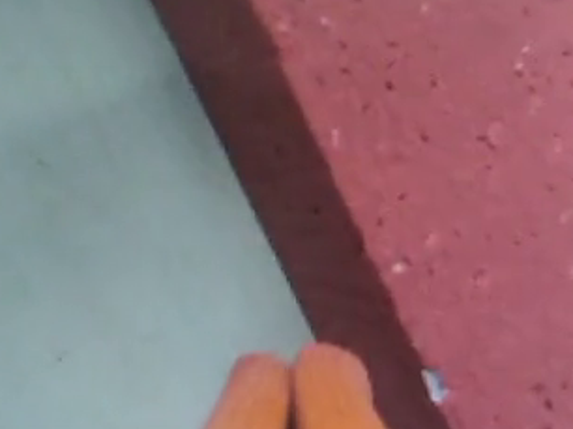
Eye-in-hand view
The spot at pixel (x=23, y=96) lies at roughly 166mm from the camera.
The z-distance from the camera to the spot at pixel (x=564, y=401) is 146mm.
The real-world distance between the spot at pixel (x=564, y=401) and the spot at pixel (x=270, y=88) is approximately 67mm.
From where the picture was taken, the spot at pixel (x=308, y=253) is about 163mm away.
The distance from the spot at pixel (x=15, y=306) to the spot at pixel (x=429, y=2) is 89mm.
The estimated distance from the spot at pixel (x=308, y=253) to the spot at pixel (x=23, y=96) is 58mm.
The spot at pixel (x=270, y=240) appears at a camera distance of 180mm.
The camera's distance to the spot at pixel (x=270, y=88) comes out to 140mm.
